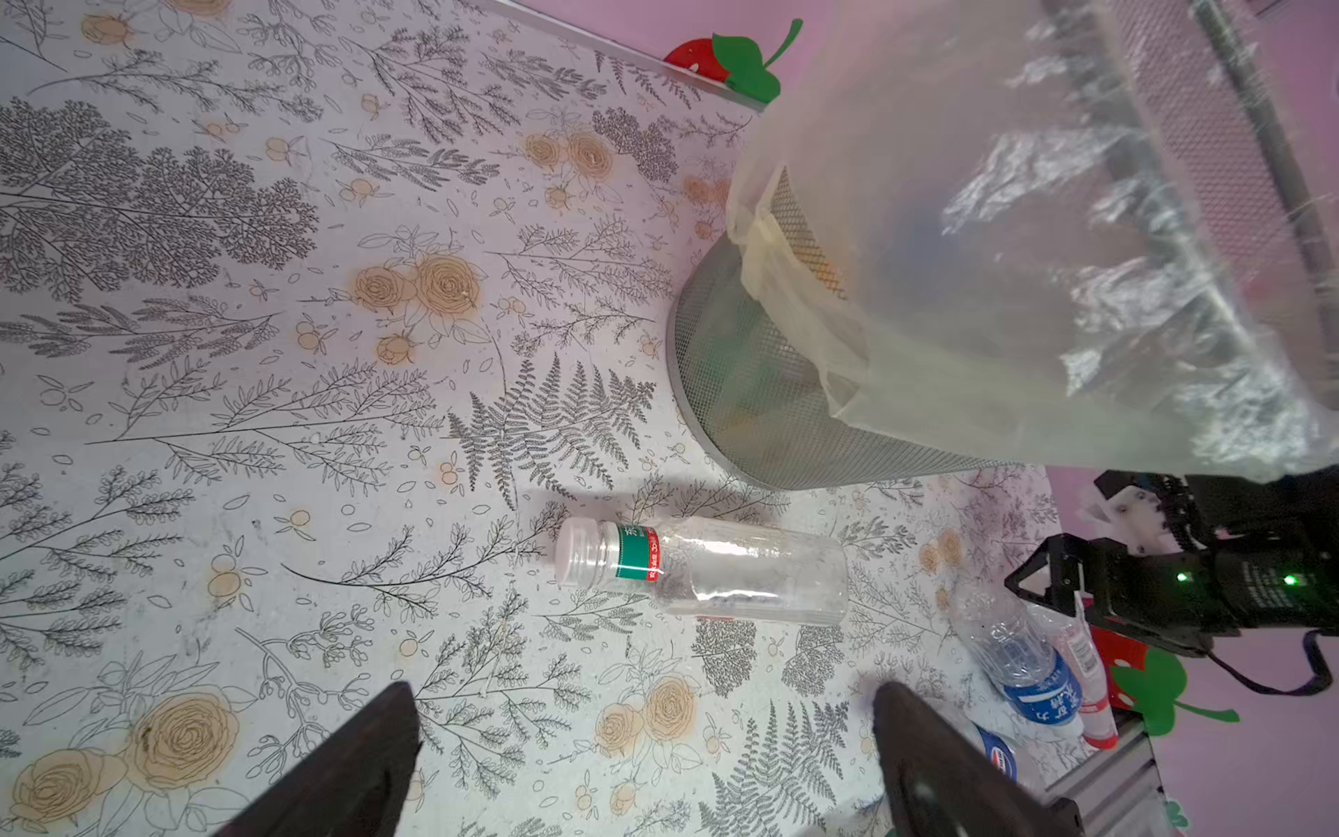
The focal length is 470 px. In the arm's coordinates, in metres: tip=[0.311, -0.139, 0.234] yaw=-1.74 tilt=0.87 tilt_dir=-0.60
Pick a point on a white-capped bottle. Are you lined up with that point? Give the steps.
White-capped bottle: at (713, 568)
Spot straight below the gripper: (495, 627)
Error right in the picture ≈ 0.117 m
Error up in the picture ≈ 0.031 m
Picture right, in the arm's axes = (cos(yaw), sin(yaw)) = (cos(-1.74), sin(-1.74)) = (-0.168, -0.986)
Picture up, in the arm's axes = (-sin(yaw), cos(yaw)) = (0.986, -0.168)
Move = error right × picture right + error up × picture up = 0.117 × (-0.168, -0.986) + 0.031 × (0.986, -0.168) = (0.011, -0.121) m
Target = tip + move = (0.311, -0.139) + (0.011, -0.121) = (0.322, -0.260) m
Distance to move = √(0.011² + (-0.121)²) = 0.121 m
Lined up (within 0.02 m)? 0.121 ≥ 0.02, so no
